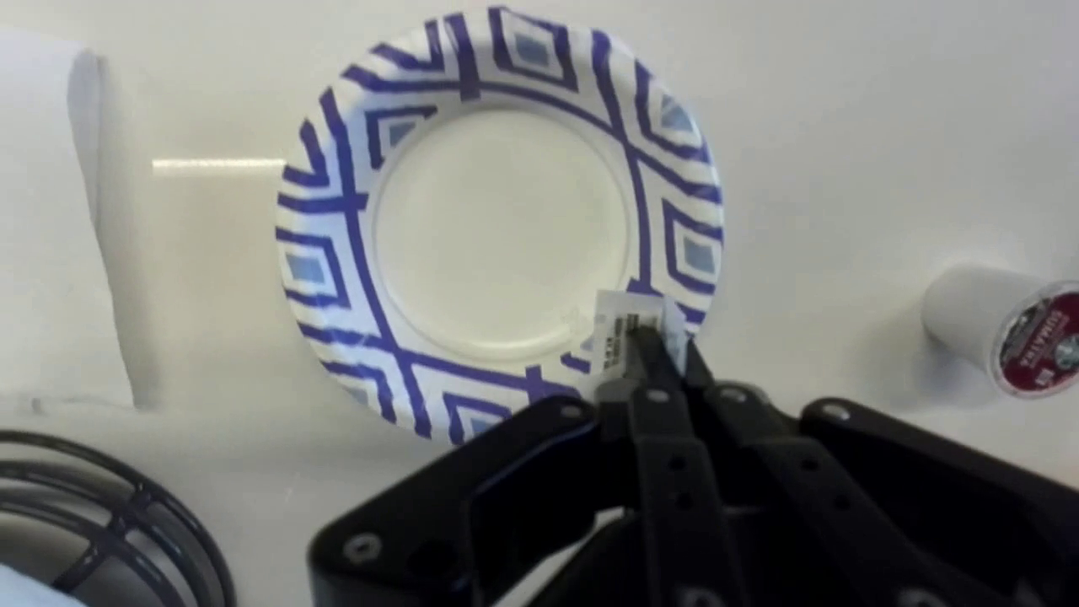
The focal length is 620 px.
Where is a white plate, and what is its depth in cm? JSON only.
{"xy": [506, 236], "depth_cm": 23.8}
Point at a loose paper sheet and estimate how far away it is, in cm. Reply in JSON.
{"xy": [50, 228], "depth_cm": 20.8}
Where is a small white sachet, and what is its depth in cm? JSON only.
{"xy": [612, 324], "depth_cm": 15.8}
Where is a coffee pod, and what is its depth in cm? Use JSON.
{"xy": [978, 320], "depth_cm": 23.9}
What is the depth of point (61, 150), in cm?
19.7
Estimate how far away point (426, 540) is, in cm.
8.7
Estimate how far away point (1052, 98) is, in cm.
24.7
